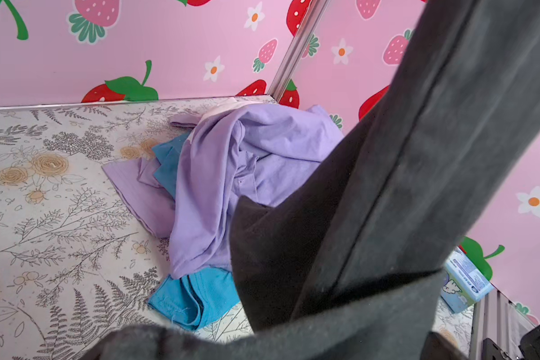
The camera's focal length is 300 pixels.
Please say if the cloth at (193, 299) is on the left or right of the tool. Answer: left
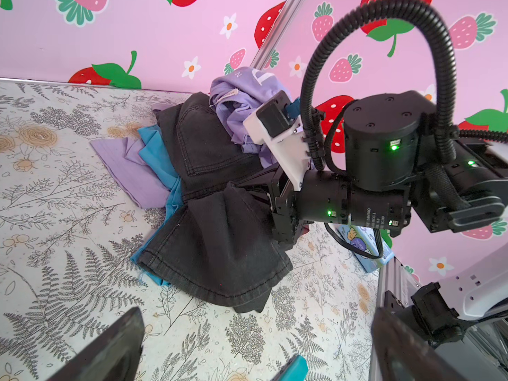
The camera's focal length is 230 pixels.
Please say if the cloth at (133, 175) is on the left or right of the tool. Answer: left
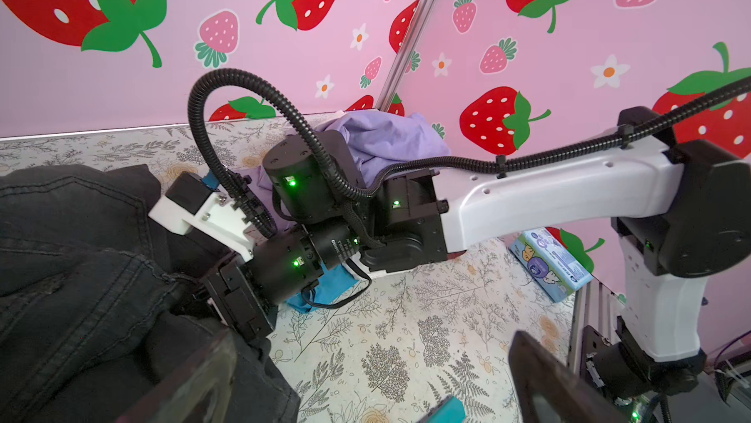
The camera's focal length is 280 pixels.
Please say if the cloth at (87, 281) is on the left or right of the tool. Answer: left
